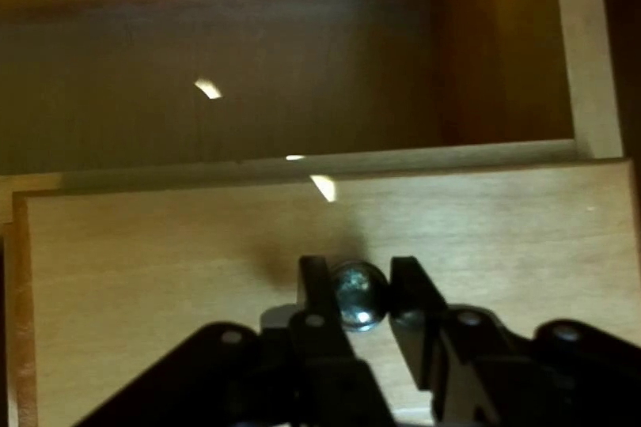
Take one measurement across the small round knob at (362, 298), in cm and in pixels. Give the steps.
Physical span ≈ 2.1 cm
Endpoints: (359, 261), (365, 330)
Apparent span = sqrt((365 - 359)^2 + (330 - 261)^2) = 69 px
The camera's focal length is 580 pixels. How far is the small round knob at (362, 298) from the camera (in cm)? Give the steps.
Distance from the camera = focal length * physical span / apparent span = 580 * 2.1 / 69 = 17.7 cm
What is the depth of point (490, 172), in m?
0.200
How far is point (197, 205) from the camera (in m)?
0.192
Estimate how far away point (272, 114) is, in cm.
36.4
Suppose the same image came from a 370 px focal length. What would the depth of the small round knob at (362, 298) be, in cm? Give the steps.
Distance from the camera = focal length * physical span / apparent span = 370 * 2.1 / 69 = 11.3 cm
